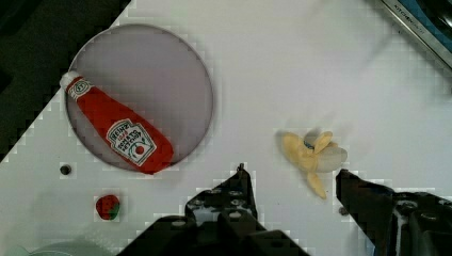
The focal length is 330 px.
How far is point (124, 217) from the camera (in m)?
0.567
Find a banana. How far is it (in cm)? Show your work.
Location: (311, 156)
Endpoints: (299, 168), (332, 142)
Span in pixels = sqrt((332 - 299)**2 + (168 - 142)**2) = 42 px
Physical span ~ 7.4 cm
Distance from the camera = focal length * physical span / span in pixels = 330 * 7.4 / 42 = 58.1 cm
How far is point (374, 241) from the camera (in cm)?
13.8
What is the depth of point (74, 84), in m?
0.519
